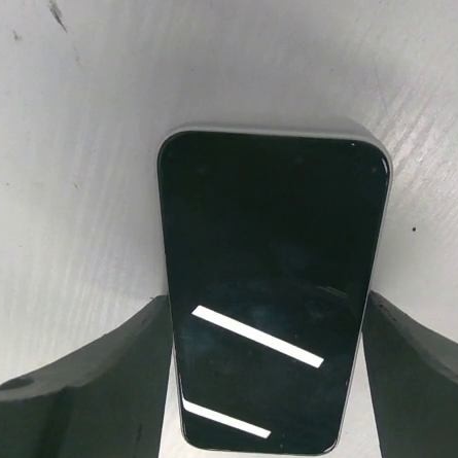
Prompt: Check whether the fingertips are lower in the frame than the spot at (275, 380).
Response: no

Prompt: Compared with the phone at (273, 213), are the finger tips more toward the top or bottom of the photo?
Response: bottom

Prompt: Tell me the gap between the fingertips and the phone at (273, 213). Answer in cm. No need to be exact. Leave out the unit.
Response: 4

